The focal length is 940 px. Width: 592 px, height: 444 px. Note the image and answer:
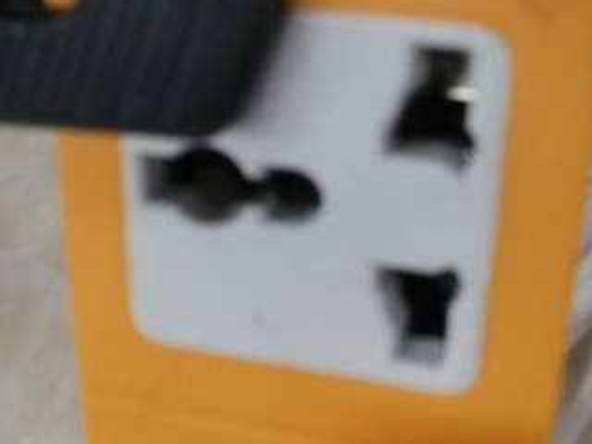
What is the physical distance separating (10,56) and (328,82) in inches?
1.04

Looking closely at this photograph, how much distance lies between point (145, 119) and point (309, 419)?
33 mm

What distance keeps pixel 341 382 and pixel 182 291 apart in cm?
1.7

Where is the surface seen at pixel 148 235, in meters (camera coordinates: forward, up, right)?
(0.088, -0.001, -0.014)

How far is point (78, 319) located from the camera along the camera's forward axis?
9.5cm

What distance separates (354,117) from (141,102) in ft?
0.057

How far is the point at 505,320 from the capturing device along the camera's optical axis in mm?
80

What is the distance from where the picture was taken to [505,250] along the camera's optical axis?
77 mm

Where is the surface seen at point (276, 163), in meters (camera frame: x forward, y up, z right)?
(0.080, 0.005, -0.002)

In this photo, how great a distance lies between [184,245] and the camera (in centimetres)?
8.7

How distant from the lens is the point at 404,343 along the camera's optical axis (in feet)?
0.282

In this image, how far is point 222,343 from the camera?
90mm

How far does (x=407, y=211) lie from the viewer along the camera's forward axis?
79mm

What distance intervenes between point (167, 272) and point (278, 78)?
0.075 feet

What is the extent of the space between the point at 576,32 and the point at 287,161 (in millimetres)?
26

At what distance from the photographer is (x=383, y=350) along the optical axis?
0.278 ft

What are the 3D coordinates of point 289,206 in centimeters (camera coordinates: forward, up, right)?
(8.5, 0.1, -0.1)

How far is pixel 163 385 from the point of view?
0.094 m
